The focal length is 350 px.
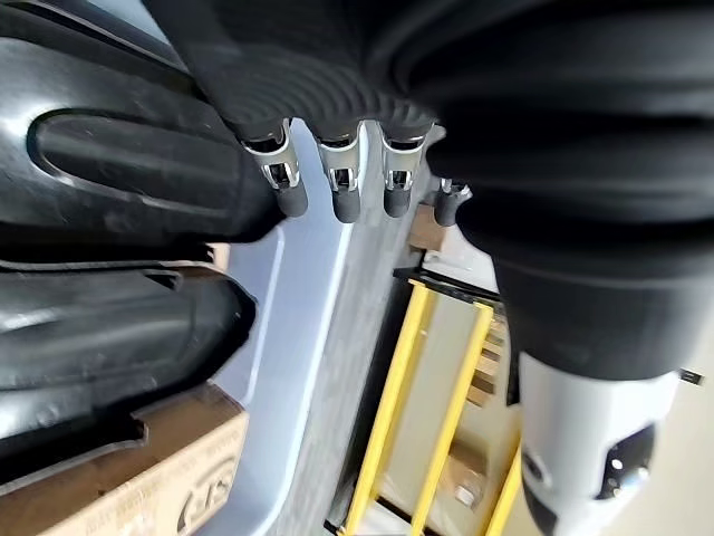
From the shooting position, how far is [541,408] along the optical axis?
0.220ft

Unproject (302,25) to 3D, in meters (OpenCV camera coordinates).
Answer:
(-0.011, -0.046, 0.061)

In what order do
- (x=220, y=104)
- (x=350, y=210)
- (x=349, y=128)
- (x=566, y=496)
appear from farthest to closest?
(x=350, y=210) > (x=349, y=128) > (x=220, y=104) > (x=566, y=496)

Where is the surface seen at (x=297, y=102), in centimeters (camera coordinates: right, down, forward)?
(-1.6, -4.6, 8.6)

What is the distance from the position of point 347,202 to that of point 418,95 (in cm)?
11.5

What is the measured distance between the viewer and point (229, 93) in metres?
0.085

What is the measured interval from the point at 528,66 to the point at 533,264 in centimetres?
2.8

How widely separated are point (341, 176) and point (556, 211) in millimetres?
118

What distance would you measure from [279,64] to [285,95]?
11mm

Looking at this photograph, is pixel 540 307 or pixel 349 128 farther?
pixel 349 128

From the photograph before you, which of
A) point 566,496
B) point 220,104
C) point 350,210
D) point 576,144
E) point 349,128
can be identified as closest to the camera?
point 576,144

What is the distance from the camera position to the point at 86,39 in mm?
225

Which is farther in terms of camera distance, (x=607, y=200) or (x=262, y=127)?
(x=262, y=127)

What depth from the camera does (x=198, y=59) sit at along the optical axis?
0.074 meters

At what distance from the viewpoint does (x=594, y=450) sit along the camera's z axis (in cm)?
6.2

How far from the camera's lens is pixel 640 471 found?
2.49 inches

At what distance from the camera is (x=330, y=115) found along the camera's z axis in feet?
0.297

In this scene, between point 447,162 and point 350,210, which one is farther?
point 350,210

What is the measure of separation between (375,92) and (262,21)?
0.026 meters

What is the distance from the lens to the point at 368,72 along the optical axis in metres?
0.065

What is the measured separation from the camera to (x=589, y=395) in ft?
0.197

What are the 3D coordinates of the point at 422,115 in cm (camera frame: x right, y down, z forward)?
(1.6, -4.6, 9.5)
